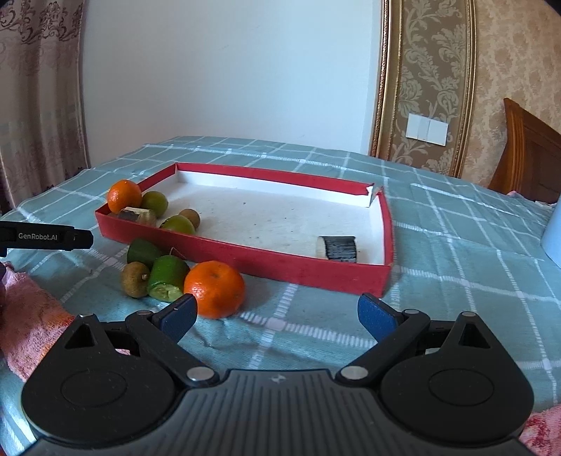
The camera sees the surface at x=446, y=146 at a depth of 800 millimeters.
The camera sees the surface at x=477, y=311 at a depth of 191 millimeters.
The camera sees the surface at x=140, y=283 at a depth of 183 millimeters.
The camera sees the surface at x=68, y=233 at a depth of 154 millimeters.
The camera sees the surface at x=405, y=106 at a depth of 747 millimeters.
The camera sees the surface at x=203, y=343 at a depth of 164 millimeters.
